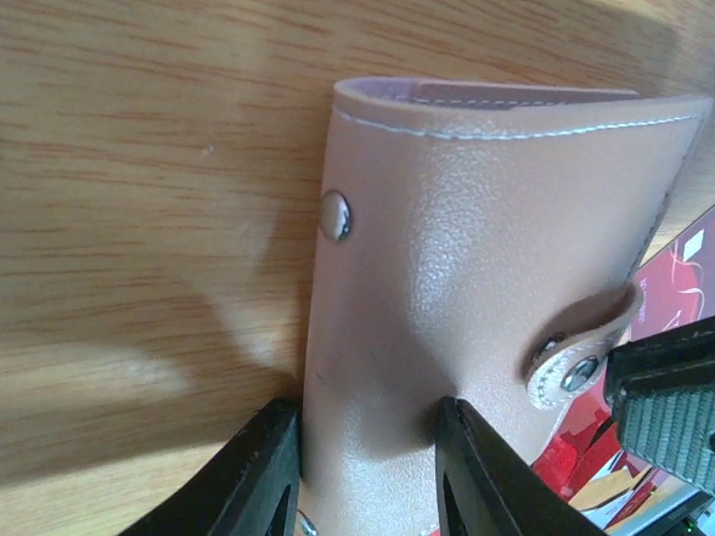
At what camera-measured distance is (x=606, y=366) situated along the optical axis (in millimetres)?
107

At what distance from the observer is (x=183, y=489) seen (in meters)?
0.062

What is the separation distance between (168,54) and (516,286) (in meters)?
0.063

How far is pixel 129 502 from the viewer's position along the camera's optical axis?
3.55 inches

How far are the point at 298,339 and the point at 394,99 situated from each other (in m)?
0.046

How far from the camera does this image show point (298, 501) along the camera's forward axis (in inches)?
3.91

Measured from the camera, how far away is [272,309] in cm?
8.1

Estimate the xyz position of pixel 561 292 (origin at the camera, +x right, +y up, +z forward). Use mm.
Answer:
(40, -5, 92)

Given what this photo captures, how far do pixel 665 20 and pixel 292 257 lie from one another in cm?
8.4

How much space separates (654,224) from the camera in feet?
0.331

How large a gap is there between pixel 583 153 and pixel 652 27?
3.8 centimetres

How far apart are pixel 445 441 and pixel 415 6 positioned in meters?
0.071

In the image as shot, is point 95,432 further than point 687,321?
No

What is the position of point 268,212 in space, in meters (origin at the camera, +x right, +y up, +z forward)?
(-0.013, 0.008, 0.070)

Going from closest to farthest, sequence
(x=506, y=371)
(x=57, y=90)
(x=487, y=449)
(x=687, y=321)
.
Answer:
(x=57, y=90) → (x=487, y=449) → (x=506, y=371) → (x=687, y=321)

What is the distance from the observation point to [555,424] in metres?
0.132

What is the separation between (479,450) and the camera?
71 millimetres

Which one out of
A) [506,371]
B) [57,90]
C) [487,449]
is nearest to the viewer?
[57,90]

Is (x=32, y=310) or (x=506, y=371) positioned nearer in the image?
(x=32, y=310)

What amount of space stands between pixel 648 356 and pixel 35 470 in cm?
11.5

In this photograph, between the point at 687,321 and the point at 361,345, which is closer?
the point at 361,345

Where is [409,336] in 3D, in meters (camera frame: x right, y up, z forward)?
(0.008, -0.011, 0.075)

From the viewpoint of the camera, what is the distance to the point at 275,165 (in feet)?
0.218
